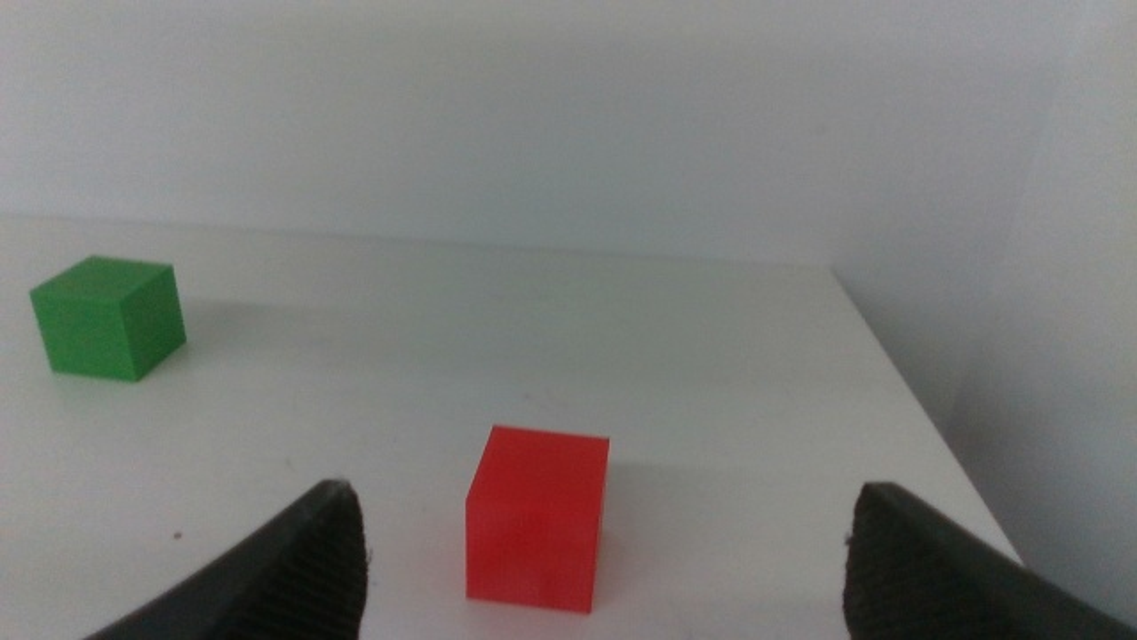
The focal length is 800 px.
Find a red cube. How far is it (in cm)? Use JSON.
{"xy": [539, 516], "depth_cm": 29.9}
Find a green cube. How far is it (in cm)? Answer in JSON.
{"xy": [109, 319], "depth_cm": 42.9}
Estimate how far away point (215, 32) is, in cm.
58.8
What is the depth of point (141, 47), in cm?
59.5
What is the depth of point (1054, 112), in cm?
59.6
